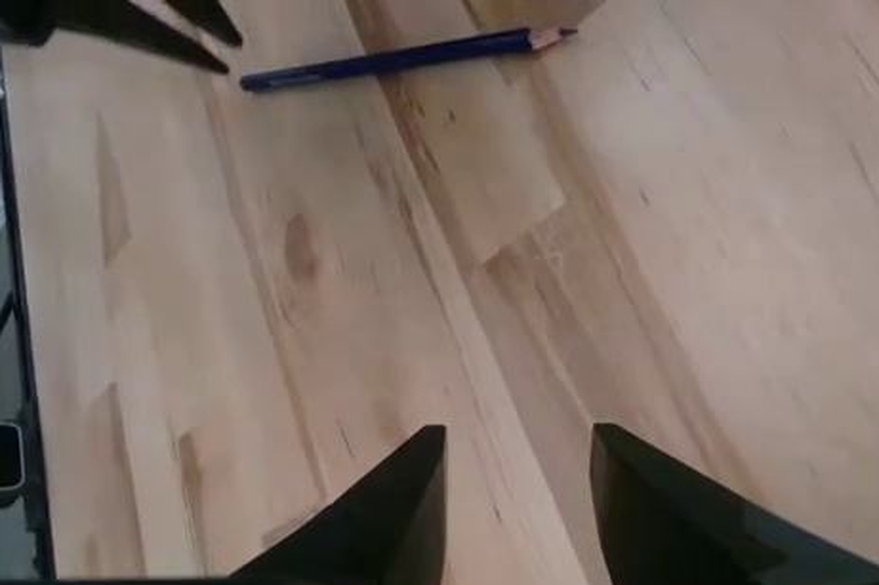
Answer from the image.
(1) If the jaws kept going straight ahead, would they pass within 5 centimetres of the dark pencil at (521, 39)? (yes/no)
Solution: no
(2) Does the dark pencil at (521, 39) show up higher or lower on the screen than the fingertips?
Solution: higher
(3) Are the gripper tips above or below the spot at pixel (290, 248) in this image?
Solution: below
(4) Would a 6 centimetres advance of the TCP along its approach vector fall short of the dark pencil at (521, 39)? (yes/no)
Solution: yes
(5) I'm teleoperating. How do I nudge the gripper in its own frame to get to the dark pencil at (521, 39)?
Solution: right: 0.8 centimetres, up: 7.9 centimetres, forward: 13.3 centimetres
